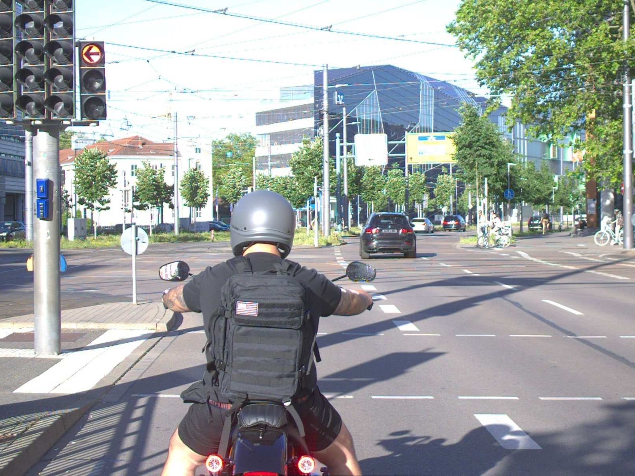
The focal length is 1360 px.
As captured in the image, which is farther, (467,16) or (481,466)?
(467,16)

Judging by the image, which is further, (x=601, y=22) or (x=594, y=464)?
(x=601, y=22)

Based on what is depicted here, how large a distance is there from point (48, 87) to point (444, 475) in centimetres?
727

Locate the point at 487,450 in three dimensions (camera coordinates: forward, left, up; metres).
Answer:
(8.92, -1.12, -1.38)

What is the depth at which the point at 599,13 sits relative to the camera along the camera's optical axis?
204 ft

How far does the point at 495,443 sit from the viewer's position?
9.08 meters

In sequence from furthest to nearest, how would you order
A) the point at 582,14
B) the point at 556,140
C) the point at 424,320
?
the point at 556,140 → the point at 582,14 → the point at 424,320

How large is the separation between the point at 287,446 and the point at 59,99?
951 centimetres

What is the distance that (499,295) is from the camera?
82.1ft

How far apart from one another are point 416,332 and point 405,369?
427 centimetres

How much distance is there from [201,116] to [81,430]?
4385 cm

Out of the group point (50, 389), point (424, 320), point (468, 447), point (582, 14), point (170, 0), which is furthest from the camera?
point (582, 14)

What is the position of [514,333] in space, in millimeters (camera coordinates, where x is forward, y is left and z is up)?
(17609, -2552, -1228)

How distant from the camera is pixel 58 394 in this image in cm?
1118

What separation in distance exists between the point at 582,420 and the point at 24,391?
451cm

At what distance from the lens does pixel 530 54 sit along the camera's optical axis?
6467 cm

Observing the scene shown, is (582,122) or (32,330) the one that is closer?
(32,330)

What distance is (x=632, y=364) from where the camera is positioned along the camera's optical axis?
14093 millimetres

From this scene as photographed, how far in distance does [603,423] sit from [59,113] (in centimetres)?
656

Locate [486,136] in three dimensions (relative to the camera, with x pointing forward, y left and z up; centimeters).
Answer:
(7417, -922, 548)

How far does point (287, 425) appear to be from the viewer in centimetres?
490

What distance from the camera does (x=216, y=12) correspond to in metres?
27.3

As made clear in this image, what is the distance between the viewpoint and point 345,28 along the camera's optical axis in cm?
3282
